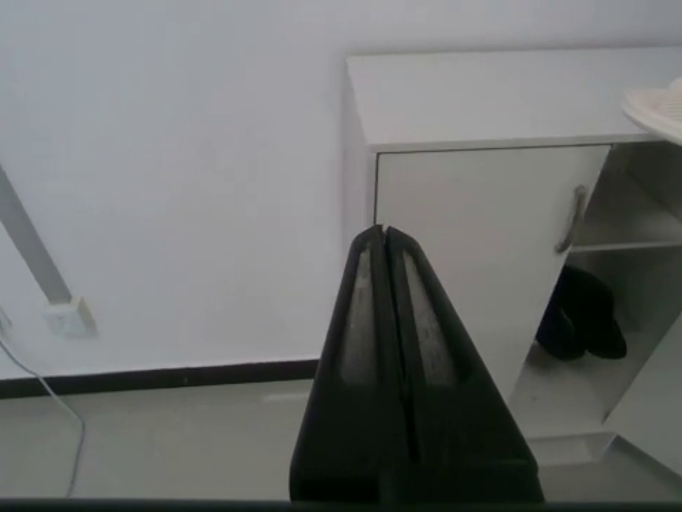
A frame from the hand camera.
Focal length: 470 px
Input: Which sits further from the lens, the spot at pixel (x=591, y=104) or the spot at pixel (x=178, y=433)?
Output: spot at pixel (x=178, y=433)
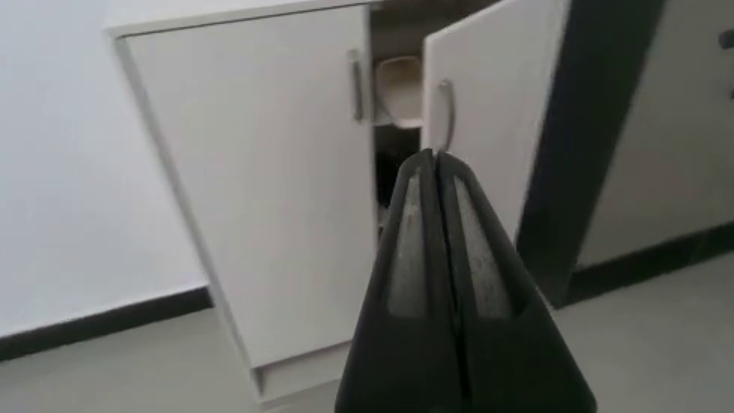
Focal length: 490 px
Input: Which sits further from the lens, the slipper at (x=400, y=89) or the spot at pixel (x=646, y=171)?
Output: spot at pixel (x=646, y=171)
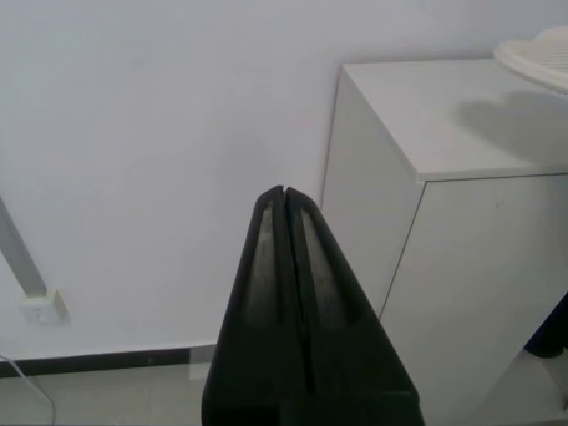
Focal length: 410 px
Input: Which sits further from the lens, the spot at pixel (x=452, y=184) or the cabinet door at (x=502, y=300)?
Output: cabinet door at (x=502, y=300)
